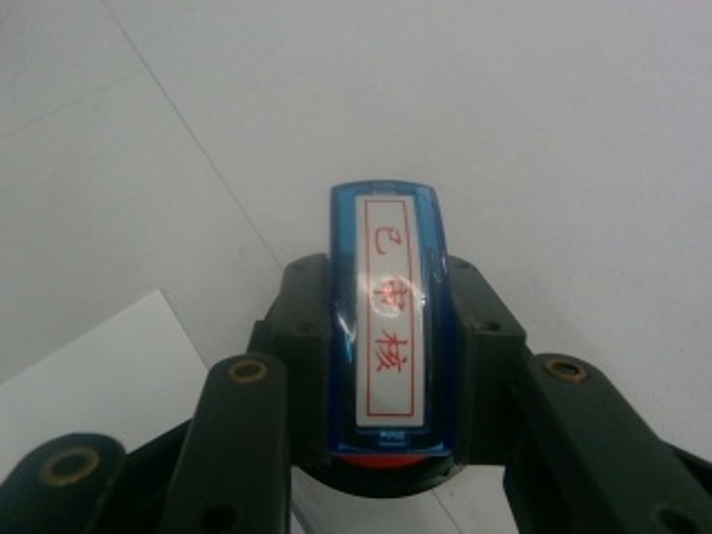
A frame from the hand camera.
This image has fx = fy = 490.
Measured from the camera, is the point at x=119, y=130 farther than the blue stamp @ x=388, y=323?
yep

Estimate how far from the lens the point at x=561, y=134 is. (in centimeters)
18.2 cm

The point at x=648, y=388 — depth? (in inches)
5.8 in

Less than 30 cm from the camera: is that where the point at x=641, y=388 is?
yep

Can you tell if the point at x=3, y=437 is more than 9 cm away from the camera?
yep

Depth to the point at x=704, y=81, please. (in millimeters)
194 mm

